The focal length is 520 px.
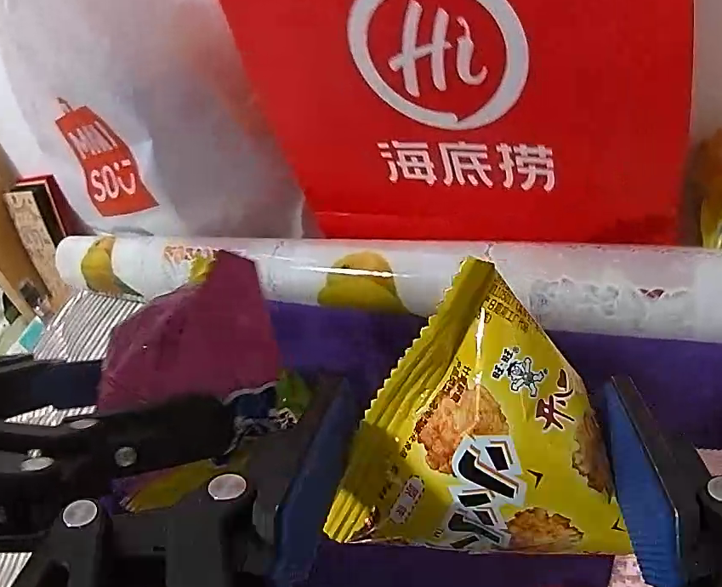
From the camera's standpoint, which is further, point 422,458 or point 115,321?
point 115,321

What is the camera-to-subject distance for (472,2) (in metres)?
0.185

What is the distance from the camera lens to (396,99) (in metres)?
0.242

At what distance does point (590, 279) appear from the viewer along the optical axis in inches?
8.51

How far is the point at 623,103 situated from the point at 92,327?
0.434m

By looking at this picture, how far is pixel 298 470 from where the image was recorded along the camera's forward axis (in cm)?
8.7

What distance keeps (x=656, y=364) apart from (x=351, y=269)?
0.513 feet

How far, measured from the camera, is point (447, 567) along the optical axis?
0.208 metres

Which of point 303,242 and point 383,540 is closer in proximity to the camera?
point 383,540

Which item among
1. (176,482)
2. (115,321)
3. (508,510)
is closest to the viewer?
(508,510)

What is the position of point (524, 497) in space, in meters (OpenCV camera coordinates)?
(0.030, 0.040, 0.093)

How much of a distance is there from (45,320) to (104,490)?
0.726 meters

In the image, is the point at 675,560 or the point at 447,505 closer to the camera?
the point at 675,560

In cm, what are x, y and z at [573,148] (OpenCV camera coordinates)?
(9.6, -6.6, 21.9)

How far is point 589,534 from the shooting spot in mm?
96

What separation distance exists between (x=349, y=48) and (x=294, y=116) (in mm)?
61

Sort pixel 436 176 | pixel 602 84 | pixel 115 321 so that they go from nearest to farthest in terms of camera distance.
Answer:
pixel 602 84, pixel 436 176, pixel 115 321

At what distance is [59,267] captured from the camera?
1.412 feet

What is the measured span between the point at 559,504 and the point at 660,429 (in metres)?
0.025

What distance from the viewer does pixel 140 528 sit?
7.8cm

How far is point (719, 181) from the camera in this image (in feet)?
0.814

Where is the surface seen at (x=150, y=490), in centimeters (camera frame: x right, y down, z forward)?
(-7.2, 6.4, 15.5)

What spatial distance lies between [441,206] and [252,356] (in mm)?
161
